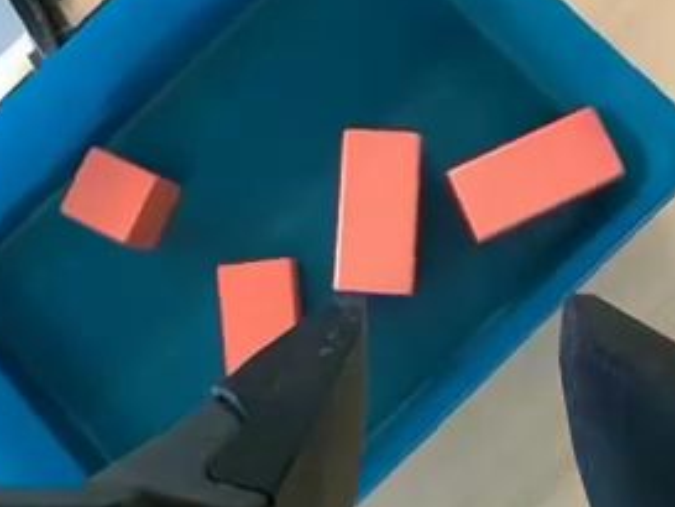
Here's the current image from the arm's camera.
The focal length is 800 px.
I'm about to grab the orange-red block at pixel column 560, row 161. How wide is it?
about 1.1 inches
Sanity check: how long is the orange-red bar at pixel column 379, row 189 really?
about 2.4 inches
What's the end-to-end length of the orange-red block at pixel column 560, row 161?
about 2.4 inches
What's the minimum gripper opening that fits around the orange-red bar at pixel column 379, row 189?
about 1.1 inches
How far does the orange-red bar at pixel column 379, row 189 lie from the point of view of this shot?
about 11.9 inches
